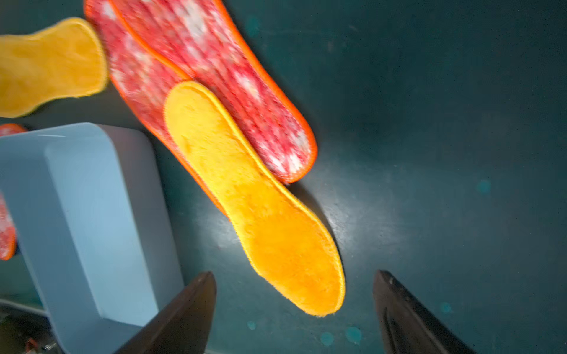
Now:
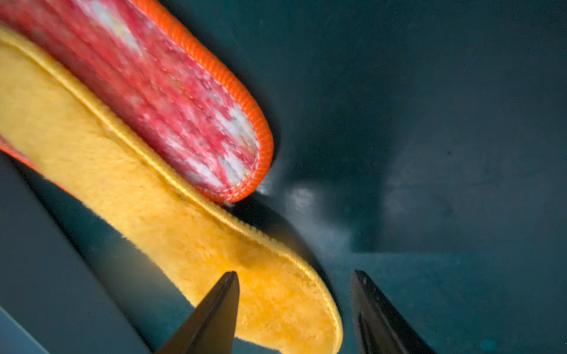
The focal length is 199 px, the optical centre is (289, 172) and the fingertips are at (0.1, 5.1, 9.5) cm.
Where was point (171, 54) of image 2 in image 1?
[275, 103]
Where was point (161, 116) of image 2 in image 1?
[261, 131]
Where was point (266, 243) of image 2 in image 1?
[305, 209]
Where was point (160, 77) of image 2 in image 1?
[266, 112]
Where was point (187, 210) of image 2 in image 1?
[265, 182]
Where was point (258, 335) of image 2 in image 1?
[287, 282]
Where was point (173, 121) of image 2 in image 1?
[266, 134]
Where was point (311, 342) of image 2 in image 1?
[322, 294]
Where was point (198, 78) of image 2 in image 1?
[285, 115]
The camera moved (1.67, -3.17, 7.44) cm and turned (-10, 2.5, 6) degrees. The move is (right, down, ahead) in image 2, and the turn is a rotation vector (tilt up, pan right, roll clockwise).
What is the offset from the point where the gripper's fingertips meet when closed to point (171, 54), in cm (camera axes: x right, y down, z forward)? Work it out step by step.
Match in image 1: (275, 103)
Lens distortion: small
Without the rotation = (275, 103) rotated by (10, -2.5, -6) degrees = (255, 63)
Shift in x = 255 - 171 = 84 px
Pixels from centre = 255 - 289 = -34 px
Depth = (focal length * move right - pixels from centre * move ahead) / shift = (199 * 1.67 - (-34) * 7.44) / 84 = (332.33 - (-252.96)) / 84 = 585.29 / 84 = 7.0 cm
Right of the camera: about -4.1 cm
Down from the camera: about -3.9 cm
From the fingertips = (right, down, depth) - fingertips = (-4.1, -3.9, 7.0) - (0.1, 5.1, 9.5) = (-4.2, -9.0, -2.5) cm
Between the fingers? no
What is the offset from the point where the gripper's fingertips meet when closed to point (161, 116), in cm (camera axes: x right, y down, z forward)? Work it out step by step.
Match in image 1: (261, 131)
Lens distortion: small
Without the rotation = (261, 131) rotated by (10, -2.5, -6) degrees = (244, 97)
Shift in x = 244 - 161 = 83 px
Pixels from centre = 244 - 289 = -45 px
Depth = (focal length * move right - pixels from centre * move ahead) / shift = (199 * 1.67 - (-45) * 7.44) / 83 = (332.33 - (-334.8)) / 83 = 667.13 / 83 = 8.0 cm
Right of the camera: about -5.2 cm
Down from the camera: about -2.1 cm
From the fingertips = (right, down, depth) - fingertips = (-5.2, -2.1, 8.0) - (0.1, 5.1, 9.5) = (-5.3, -7.2, -1.5) cm
Between the fingers? no
